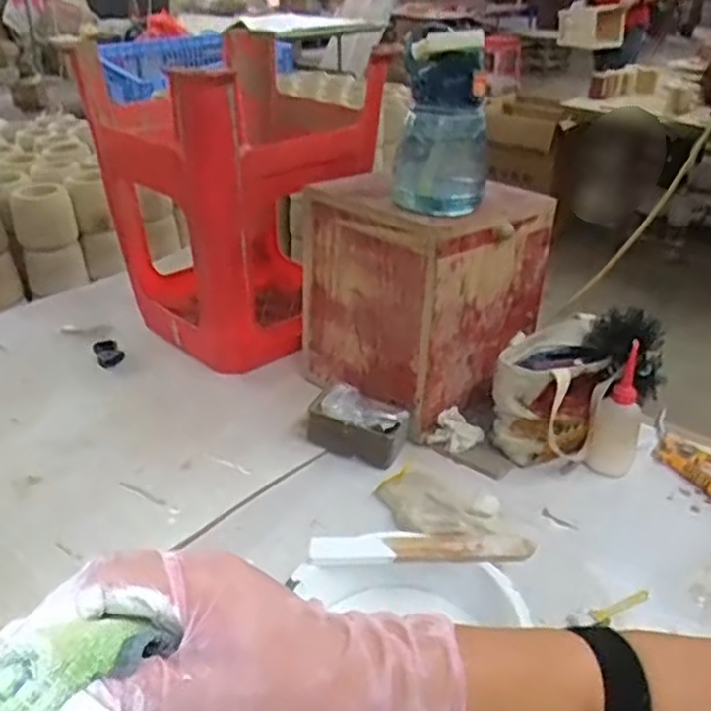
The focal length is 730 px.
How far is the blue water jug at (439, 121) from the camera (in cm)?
89.1
